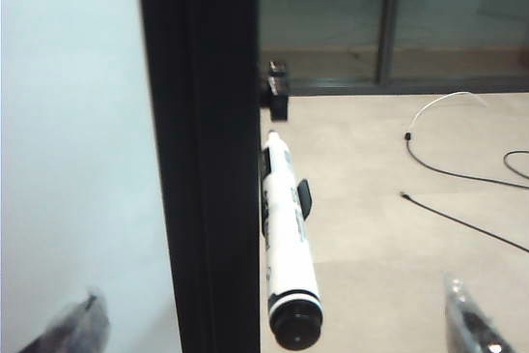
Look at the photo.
Query: If the end effector should aim straight at the whiteboard at (68, 93), what in-plane move is needed?
Result: I'd say 7 centimetres to the left and 2 centimetres up.
Query: aligned with the pen at (287, 250) within 1 centimetre?
Result: no
